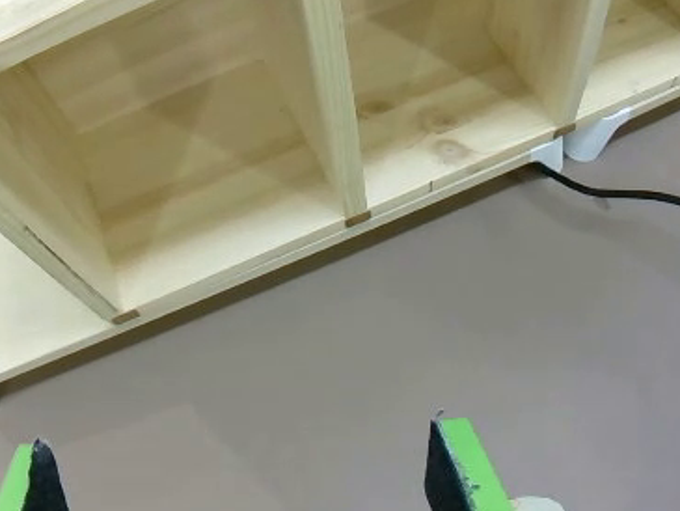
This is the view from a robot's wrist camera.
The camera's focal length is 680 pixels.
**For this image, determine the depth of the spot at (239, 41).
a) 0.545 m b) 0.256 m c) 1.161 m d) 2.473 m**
a) 0.545 m

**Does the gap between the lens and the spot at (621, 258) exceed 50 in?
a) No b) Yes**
a) No

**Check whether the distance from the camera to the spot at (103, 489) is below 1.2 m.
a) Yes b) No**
a) Yes

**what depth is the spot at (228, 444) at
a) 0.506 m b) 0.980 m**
a) 0.506 m

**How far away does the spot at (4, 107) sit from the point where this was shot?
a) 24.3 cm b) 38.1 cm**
b) 38.1 cm

